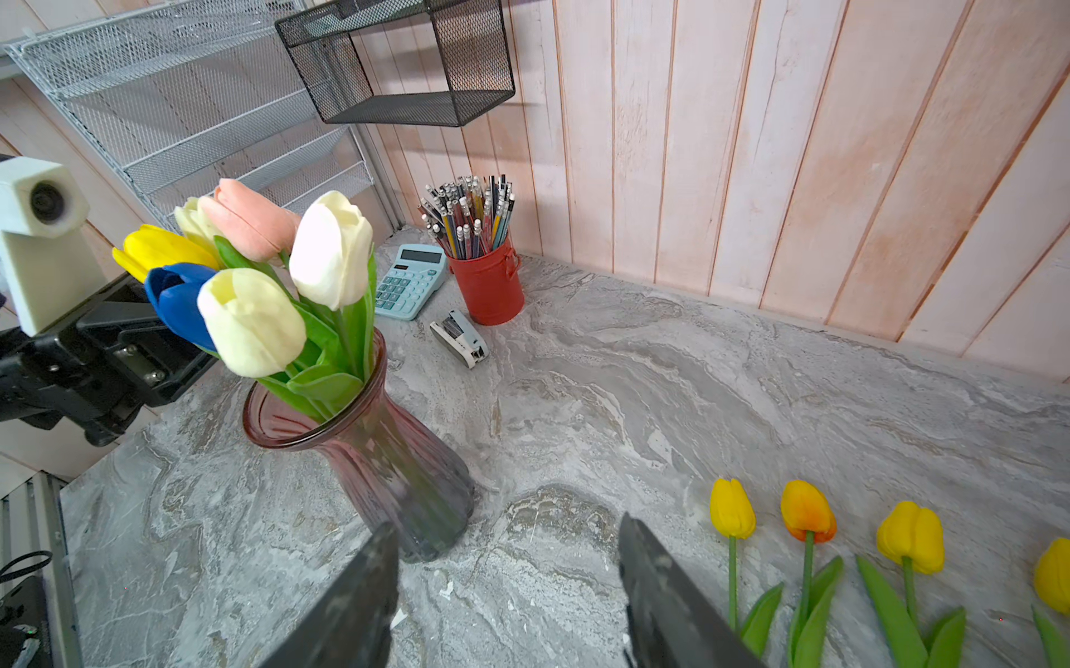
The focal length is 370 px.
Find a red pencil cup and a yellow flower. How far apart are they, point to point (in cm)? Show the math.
Red pencil cup: at (488, 281), depth ≈ 52.5 cm
Yellow flower: at (912, 532), depth ≈ 27.0 cm
Difference across the image ≈ 38.1 cm
Depth difference = 52.5 - 27.0 = 25.5 cm
Total distance = sqrt(difference across the image^2 + depth difference^2) = sqrt(38.1^2 + 25.5^2) = 45.8 cm
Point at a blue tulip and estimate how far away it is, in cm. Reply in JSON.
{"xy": [184, 286], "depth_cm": 18.1}
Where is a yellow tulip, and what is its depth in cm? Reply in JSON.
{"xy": [154, 246], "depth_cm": 19.7}
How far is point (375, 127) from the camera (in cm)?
79.2
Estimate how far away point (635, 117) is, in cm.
46.5
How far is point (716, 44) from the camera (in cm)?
37.3
